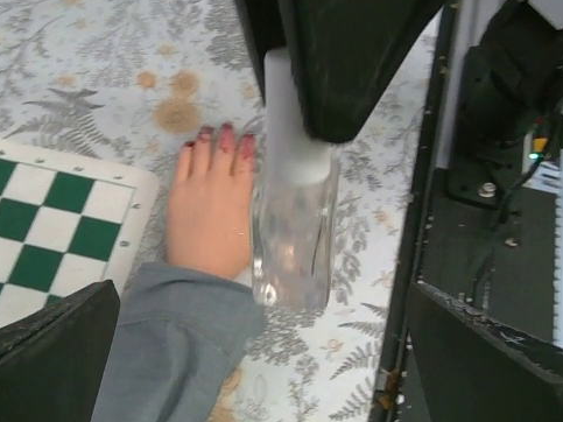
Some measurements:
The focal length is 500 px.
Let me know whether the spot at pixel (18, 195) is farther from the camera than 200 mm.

Yes.

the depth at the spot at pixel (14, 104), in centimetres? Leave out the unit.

48.2

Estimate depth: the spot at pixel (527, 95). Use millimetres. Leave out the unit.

411

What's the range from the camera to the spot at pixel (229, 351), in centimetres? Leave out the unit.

33.9

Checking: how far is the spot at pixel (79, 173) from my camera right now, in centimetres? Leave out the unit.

45.1

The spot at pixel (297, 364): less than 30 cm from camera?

No.

